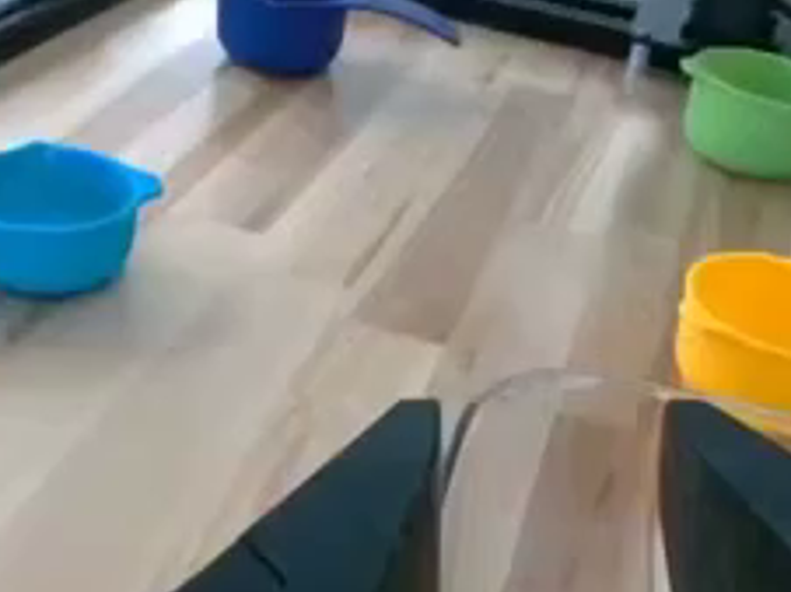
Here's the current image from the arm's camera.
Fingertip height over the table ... 7 inches.
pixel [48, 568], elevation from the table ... 0 inches.
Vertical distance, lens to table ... 9 inches.
